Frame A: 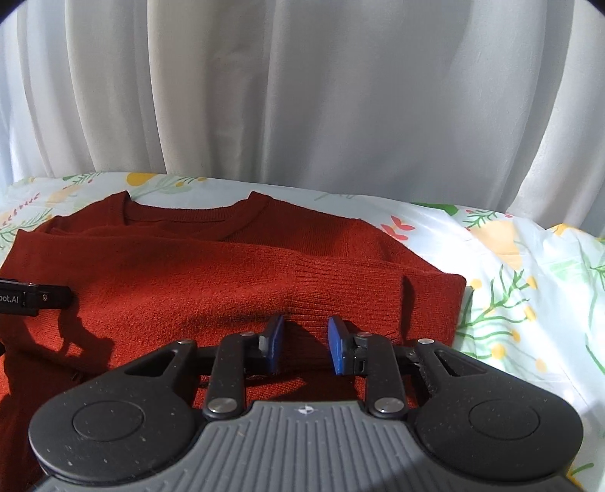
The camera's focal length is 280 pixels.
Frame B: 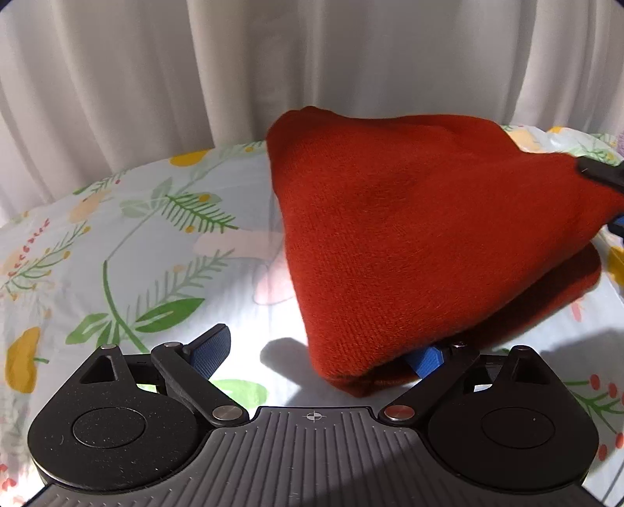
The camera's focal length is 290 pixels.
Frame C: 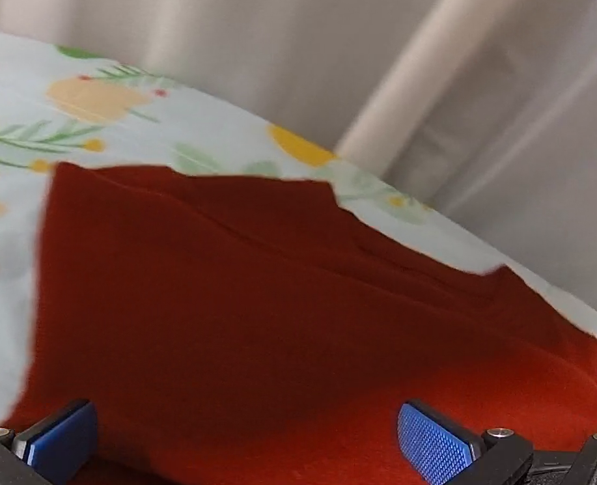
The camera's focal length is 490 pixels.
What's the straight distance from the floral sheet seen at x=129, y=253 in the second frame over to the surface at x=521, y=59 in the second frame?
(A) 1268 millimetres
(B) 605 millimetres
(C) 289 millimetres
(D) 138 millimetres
(B)
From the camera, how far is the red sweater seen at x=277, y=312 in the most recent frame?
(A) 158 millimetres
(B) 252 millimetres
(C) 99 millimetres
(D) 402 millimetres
(B)
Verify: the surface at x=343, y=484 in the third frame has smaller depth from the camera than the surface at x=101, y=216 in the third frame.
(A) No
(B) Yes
(B)
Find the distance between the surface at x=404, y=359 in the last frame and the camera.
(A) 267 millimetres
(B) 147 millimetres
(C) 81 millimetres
(A)
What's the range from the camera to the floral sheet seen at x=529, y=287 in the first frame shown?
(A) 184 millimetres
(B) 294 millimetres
(A)
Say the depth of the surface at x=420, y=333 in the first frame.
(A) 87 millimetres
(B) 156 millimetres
(B)
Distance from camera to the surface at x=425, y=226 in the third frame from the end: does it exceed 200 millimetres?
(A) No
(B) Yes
(B)
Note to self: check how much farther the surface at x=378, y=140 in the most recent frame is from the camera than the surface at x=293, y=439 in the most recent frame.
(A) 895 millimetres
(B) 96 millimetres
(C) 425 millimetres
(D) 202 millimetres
(D)
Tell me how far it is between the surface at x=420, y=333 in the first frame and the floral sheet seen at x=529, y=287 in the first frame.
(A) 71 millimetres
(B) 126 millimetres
(B)
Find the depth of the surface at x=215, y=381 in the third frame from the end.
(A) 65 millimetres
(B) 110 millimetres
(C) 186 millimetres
(A)
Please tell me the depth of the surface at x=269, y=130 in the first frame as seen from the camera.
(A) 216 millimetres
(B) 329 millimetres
(B)
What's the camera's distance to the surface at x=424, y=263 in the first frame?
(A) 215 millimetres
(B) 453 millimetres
(A)
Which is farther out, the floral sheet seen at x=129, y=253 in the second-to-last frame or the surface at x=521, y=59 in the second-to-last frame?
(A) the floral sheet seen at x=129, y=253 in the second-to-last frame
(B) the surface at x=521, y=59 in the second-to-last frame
(B)
